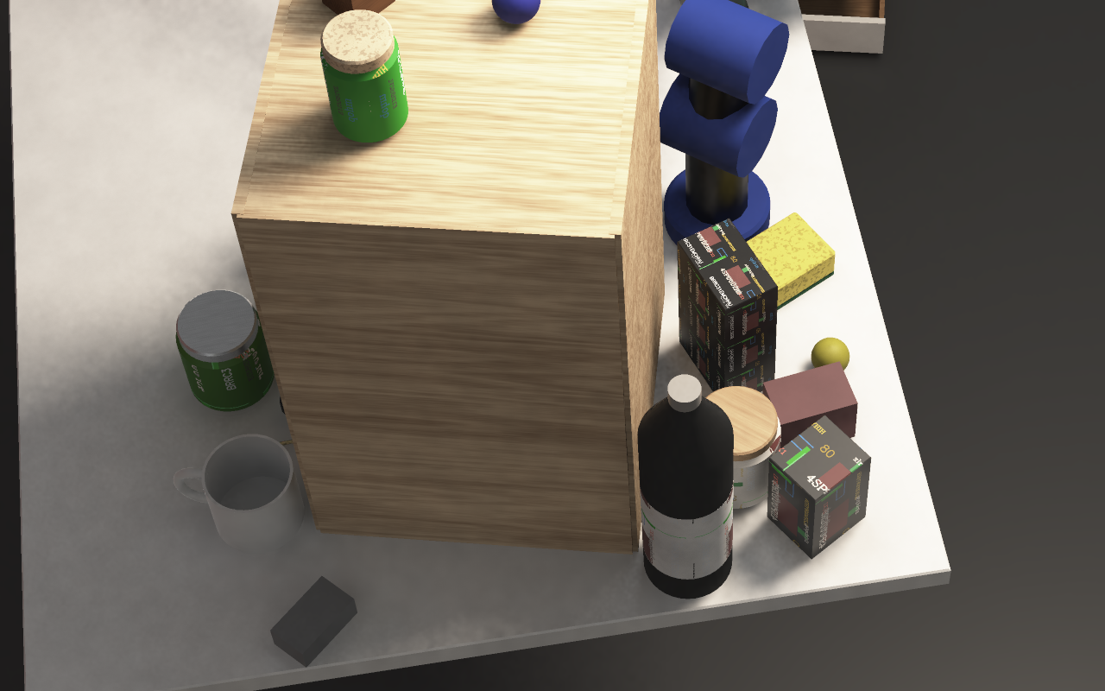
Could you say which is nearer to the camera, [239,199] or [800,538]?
[239,199]

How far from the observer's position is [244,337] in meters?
2.490

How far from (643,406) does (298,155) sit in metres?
0.494

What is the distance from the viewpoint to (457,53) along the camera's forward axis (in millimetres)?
2131

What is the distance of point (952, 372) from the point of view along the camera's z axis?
3660mm

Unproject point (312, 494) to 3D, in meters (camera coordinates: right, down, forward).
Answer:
(-0.236, 0.146, 2.415)

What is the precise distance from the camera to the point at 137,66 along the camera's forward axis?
2.842 m

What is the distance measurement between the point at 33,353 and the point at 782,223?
0.811 meters

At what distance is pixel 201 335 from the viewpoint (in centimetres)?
249.4

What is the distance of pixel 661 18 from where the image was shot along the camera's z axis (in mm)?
2839

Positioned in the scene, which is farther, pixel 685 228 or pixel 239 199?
pixel 685 228

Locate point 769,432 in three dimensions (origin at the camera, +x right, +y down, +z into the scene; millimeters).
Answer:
(212, 85, 2394)

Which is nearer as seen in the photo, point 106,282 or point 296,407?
point 296,407

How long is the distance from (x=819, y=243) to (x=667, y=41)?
30.0 centimetres

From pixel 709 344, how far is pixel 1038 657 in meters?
1.125

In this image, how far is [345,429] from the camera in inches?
90.80

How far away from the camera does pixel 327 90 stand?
6.716 feet

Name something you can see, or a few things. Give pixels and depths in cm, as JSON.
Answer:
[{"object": "jar", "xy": [224, 351], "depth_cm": 248.1}, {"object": "block", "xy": [812, 400], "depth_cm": 246.0}]
